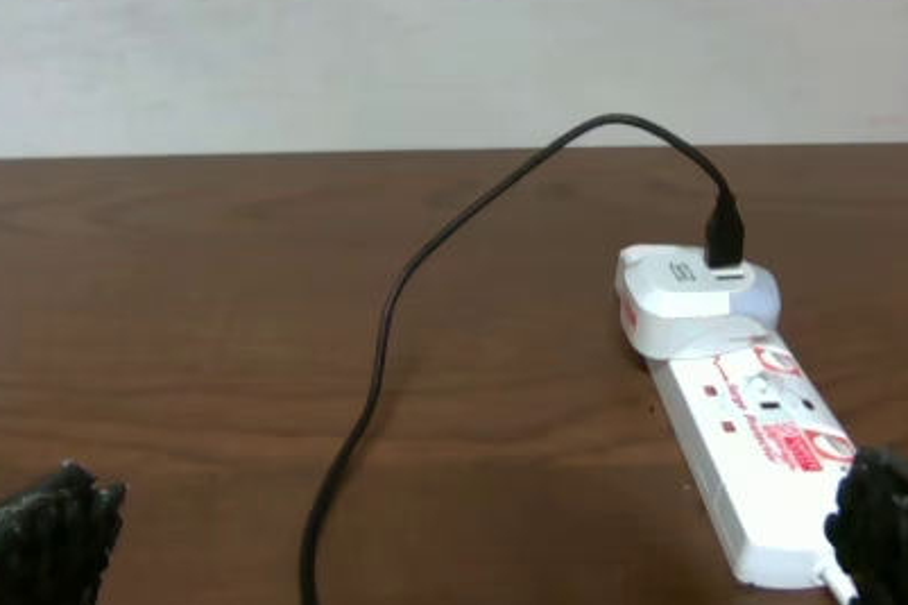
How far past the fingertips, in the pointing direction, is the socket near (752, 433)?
~17.6 cm
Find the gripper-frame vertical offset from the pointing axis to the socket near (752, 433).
down by 12.0 cm
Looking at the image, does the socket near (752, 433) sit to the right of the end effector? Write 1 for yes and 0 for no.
1
